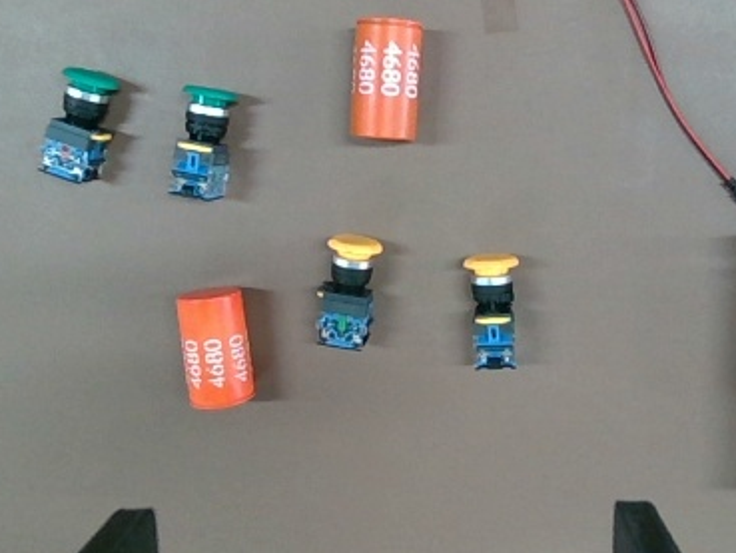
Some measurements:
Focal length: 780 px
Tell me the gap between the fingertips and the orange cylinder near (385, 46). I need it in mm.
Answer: 393
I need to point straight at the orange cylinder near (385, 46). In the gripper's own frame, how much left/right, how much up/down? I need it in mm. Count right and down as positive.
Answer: [-25, -152]
